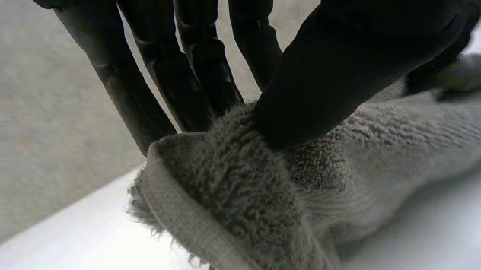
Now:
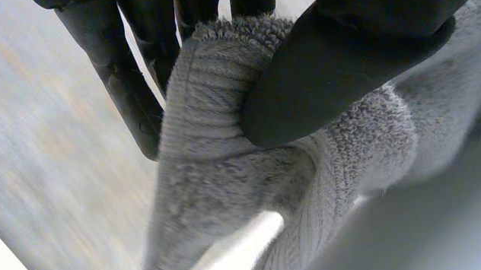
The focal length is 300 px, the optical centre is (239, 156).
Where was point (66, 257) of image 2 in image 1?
out of view
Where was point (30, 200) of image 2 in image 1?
out of view
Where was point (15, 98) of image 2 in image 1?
out of view
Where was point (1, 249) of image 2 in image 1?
out of view
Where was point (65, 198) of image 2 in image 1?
out of view
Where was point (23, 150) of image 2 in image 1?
out of view
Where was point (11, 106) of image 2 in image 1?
out of view
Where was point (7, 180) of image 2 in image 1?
out of view
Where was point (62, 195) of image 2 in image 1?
out of view
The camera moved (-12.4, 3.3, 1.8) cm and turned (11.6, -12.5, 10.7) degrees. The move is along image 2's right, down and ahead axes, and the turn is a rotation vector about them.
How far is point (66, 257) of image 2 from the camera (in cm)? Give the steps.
Match in image 1: out of view, so can't triangulate
Depth by eye ~ 59.6 cm
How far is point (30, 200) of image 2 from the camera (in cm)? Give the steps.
Match in image 1: out of view, so can't triangulate
Depth by eye ~ 58.5 cm
